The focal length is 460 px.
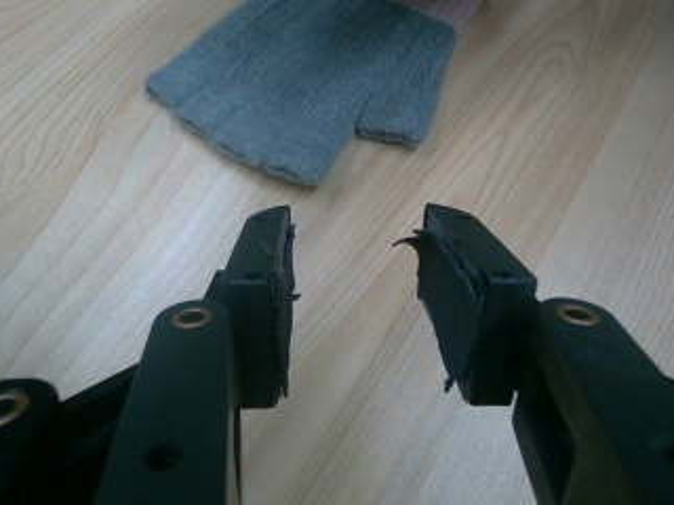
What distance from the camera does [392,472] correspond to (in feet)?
0.467

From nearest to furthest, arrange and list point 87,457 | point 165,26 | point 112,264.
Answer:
point 87,457, point 112,264, point 165,26

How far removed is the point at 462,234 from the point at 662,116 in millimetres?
177

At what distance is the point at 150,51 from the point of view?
208 mm

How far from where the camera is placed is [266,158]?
0.176 m

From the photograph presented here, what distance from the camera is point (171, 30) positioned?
0.214 meters

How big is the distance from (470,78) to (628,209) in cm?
8.8

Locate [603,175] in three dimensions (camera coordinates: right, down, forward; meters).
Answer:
(0.112, -0.032, 0.194)

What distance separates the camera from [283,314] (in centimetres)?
8.6

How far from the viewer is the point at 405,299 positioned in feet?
0.543

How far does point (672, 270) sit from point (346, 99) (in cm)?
14.5

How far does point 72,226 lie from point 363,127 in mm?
119

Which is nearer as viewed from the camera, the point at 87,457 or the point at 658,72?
the point at 87,457

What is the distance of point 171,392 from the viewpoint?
0.195 feet

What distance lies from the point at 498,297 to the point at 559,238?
0.119 m

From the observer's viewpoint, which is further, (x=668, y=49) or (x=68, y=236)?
(x=668, y=49)

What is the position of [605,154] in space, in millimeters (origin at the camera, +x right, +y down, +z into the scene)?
(115, -42, 198)

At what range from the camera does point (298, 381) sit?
15.1 centimetres

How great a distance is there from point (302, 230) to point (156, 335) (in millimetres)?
107

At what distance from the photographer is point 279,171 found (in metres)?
0.176

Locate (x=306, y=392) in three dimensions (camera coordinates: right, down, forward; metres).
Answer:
(-0.010, 0.046, 0.150)

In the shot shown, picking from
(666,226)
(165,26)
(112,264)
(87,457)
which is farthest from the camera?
(165,26)

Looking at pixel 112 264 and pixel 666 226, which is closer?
pixel 112 264
